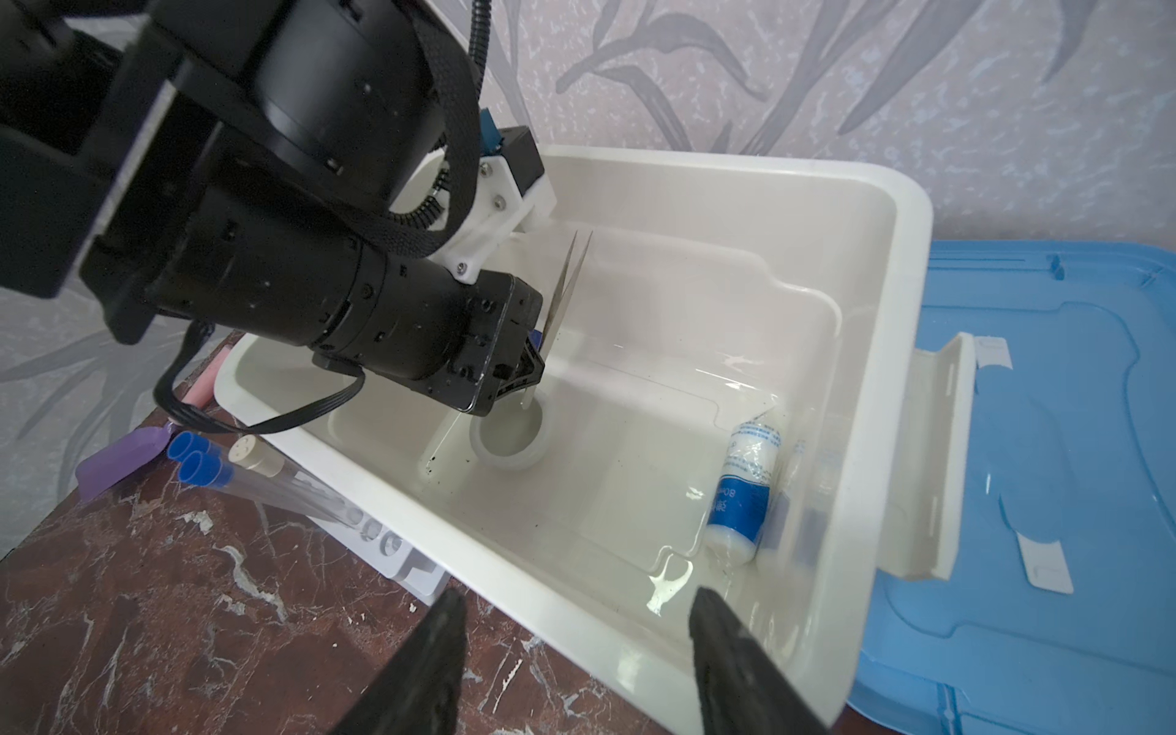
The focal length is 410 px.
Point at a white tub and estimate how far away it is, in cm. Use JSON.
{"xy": [749, 292], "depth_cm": 27.5}
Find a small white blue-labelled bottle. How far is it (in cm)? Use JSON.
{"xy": [749, 465], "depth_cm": 27.9}
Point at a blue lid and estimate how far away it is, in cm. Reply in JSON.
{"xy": [206, 470], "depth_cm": 21.8}
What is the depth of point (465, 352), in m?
0.20
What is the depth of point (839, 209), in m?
0.21
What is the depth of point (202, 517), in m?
0.42
